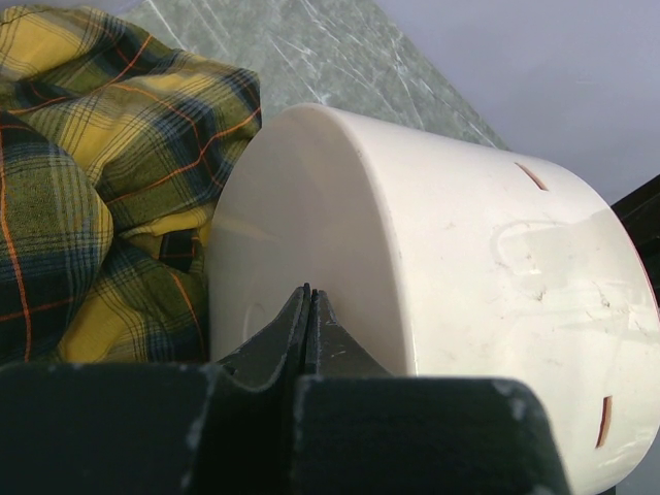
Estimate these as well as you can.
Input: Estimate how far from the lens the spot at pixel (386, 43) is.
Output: 60.2 centimeters.
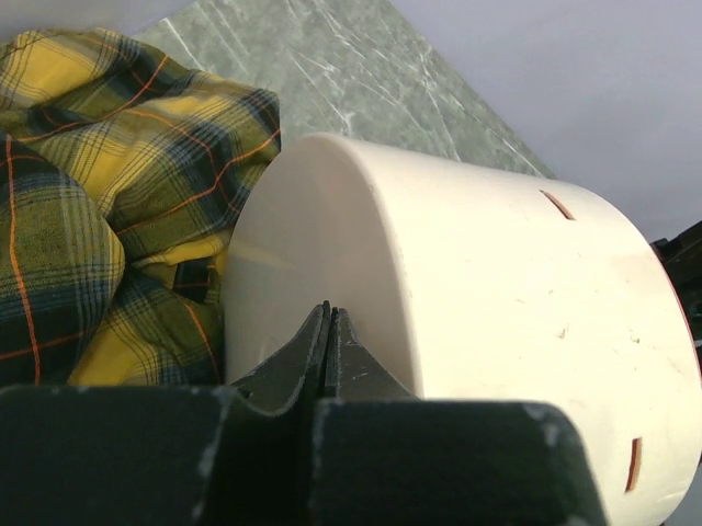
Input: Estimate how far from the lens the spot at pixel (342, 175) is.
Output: 15.7 centimeters.
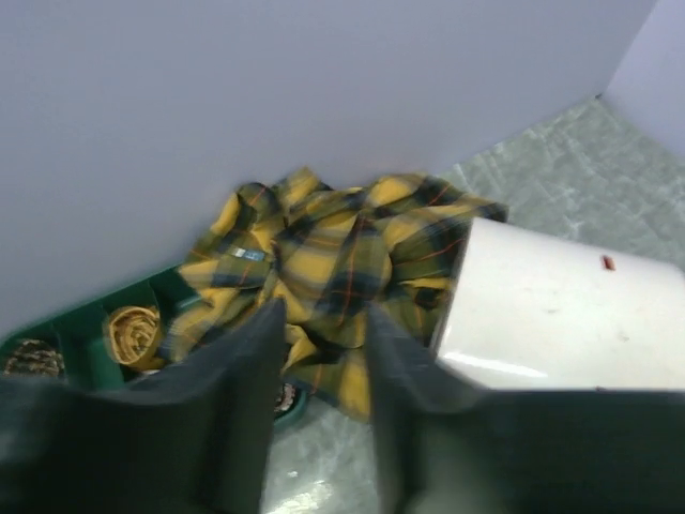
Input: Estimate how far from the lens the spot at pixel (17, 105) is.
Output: 31.6 centimeters.
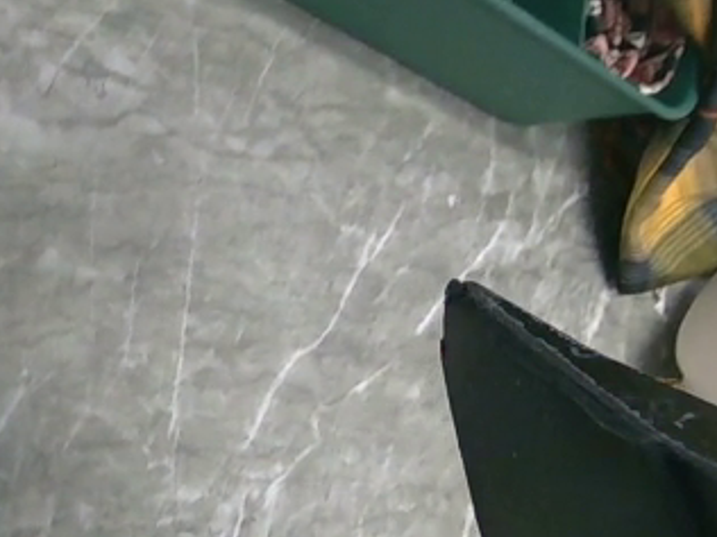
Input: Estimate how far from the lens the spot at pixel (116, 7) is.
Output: 31.6 centimeters.
